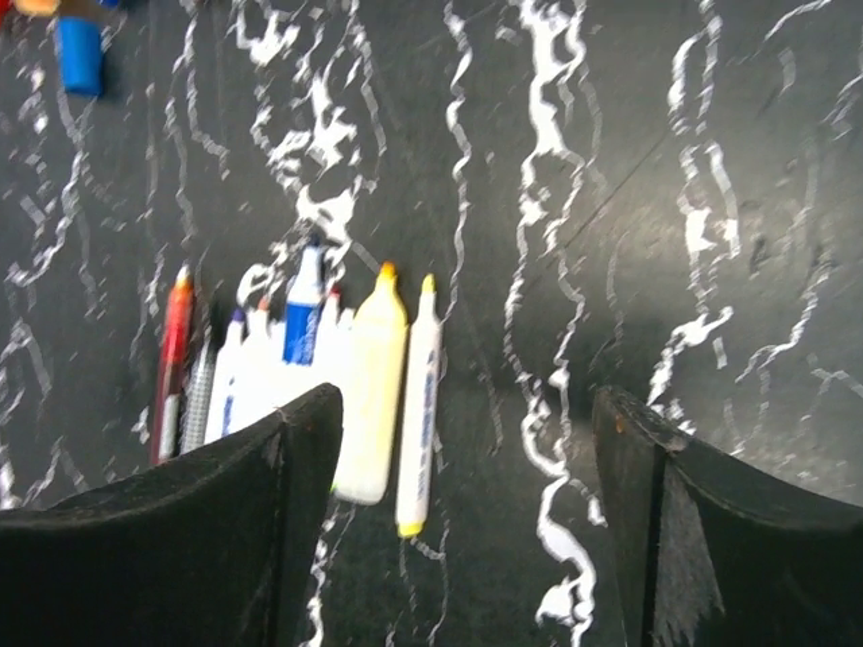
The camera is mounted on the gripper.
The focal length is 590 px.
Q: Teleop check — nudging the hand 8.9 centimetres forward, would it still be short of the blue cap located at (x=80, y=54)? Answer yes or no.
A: Yes.
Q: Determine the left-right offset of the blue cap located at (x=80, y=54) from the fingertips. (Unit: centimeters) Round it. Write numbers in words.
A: Left by nineteen centimetres.
